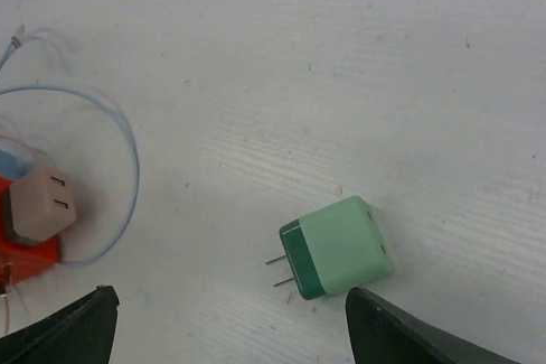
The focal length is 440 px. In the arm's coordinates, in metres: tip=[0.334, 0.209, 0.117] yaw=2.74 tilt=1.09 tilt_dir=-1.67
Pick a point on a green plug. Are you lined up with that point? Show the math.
Green plug: at (333, 246)
Going straight down, the gripper lands at: (313, 301)
Error right in the image ≈ 0.013 m
Error up in the image ≈ 0.026 m
Image right, in the arm's axes = (cos(yaw), sin(yaw)) = (cos(2.74), sin(2.74)) = (-0.920, 0.391)
Image up, in the arm's axes = (-sin(yaw), cos(yaw)) = (-0.391, -0.920)
Move = error right · image right + error up · image up = 0.013 · (-0.920, 0.391) + 0.026 · (-0.391, -0.920) = (-0.022, -0.019) m
Goal = tip + move = (0.334, 0.209) + (-0.022, -0.019) = (0.312, 0.190) m
Distance to move = √((-0.022)² + (-0.019)²) = 0.029 m
Lined up (within 0.02 m)? 0.029 ≥ 0.02, so no
